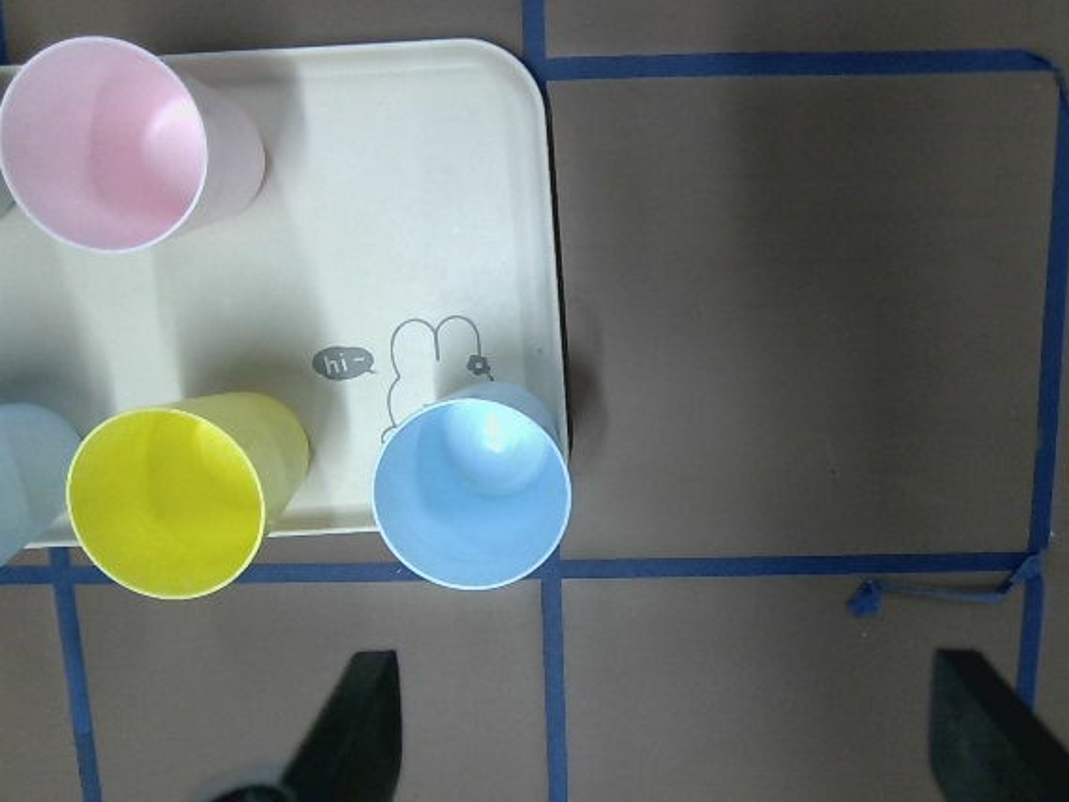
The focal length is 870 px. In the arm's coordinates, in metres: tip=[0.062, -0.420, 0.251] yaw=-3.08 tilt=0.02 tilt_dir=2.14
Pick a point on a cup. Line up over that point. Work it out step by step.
Cup: at (123, 153)
Where the gripper would land: (631, 406)
Offset right in the picture ≈ -0.211 m
Offset up in the picture ≈ 0.119 m
Picture right, in the arm's axes = (cos(yaw), sin(yaw)) = (cos(-3.08), sin(-3.08)) = (-0.998, -0.062)
Picture up, in the arm's axes = (-sin(yaw), cos(yaw)) = (0.062, -0.998)
Move = offset right × picture right + offset up × picture up = -0.211 × (-0.998, -0.062) + 0.119 × (0.062, -0.998) = (0.218, -0.106) m
New position = tip + move = (0.062, -0.420) + (0.218, -0.106) = (0.280, -0.526) m
Distance to move = √(0.218² + (-0.106)²) = 0.242 m
Lined up before the move (within 0.02 m)? 0.242 ≥ 0.02, so no
